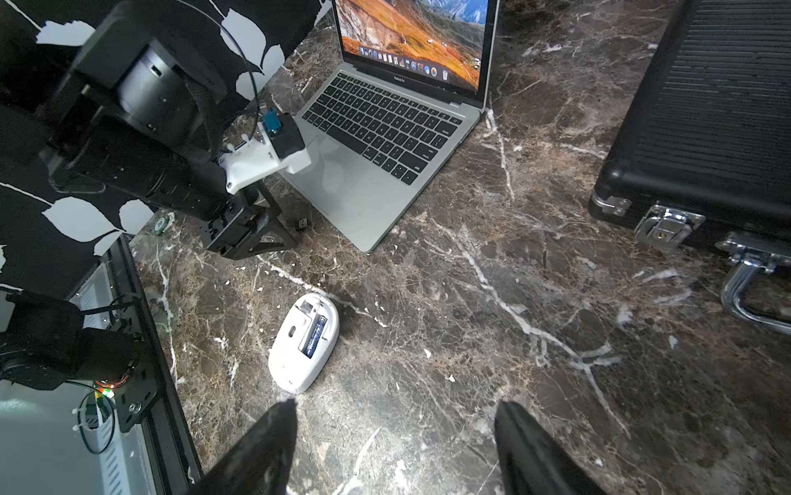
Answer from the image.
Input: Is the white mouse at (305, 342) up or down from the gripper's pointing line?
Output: To aim directly at the white mouse at (305, 342), the end effector must shift, in its own frame, down.
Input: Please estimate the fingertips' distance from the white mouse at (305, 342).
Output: Measured at the fingertips, my distance to the white mouse at (305, 342) is 213 millimeters.
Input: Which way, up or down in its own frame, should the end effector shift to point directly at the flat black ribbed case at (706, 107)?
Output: In the gripper's frame, pointing straight at the flat black ribbed case at (706, 107) requires the gripper to move up.
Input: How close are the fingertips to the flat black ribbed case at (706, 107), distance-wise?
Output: The flat black ribbed case at (706, 107) is located 277 millimeters from the end effector's fingertips.
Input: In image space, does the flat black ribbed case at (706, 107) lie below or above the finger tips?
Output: In the photo, the flat black ribbed case at (706, 107) is above the finger tips.
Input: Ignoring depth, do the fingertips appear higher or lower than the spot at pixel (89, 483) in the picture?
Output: The fingertips are higher in the picture.
